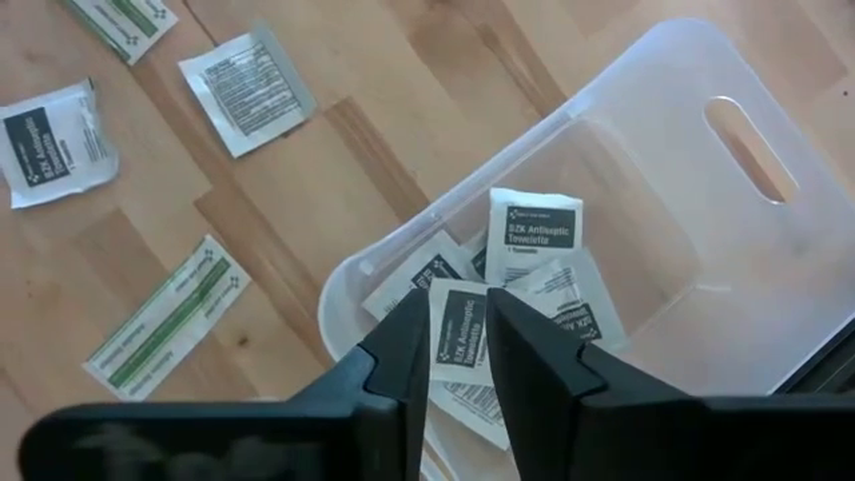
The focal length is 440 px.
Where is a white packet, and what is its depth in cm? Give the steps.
Position in the image: (58, 154)
Opposite edges: (36, 98), (69, 194)
Apparent span = √((69 - 36)² + (194 - 98)²) = 102 px
True span ≈ 5.2 cm
Depth = focal length · true span / apparent span = 440 · 5.2 / 102 = 22.4 cm
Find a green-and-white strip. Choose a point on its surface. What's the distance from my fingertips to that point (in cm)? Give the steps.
Where the fingertips would meet: pixel (467, 311), depth ≈ 10.9 cm
Green-and-white strip: pixel (131, 362), depth ≈ 21.6 cm
Forward = object depth - fingertip depth = 21.6 - 10.9 = 10.7 cm
Right of the fingertips ≈ -15.8 cm
Down from the fingertips ≈ 4.4 cm
Distance = √(forward² + right² + down²) = √(10.7² + (-15.8)² + 4.4²) = 19.6 cm
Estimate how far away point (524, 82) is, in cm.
24.7
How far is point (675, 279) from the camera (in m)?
0.248
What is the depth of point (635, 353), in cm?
24.2
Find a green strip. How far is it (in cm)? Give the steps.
Position in the image: (182, 314)
Opposite edges: (115, 385), (229, 263)
Apparent span = √((229 - 115)² + (385 - 263)²) = 167 px
True span ≈ 8.1 cm
Depth = focal length · true span / apparent span = 440 · 8.1 / 167 = 21.3 cm
